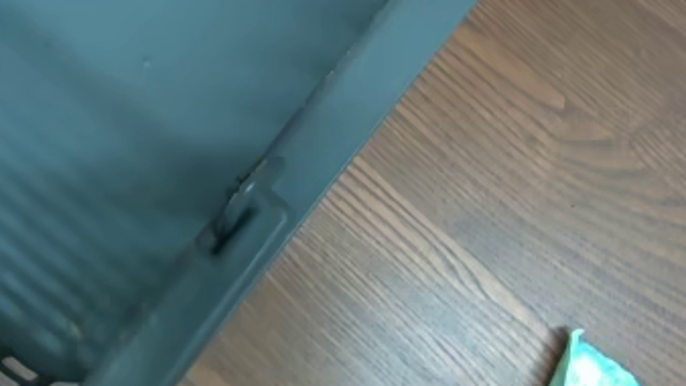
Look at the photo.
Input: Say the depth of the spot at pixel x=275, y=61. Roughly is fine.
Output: Around 41 centimeters.
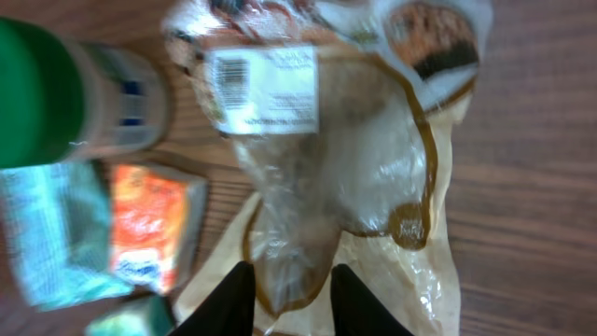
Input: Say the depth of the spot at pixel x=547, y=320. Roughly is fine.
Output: Around 16 centimeters.
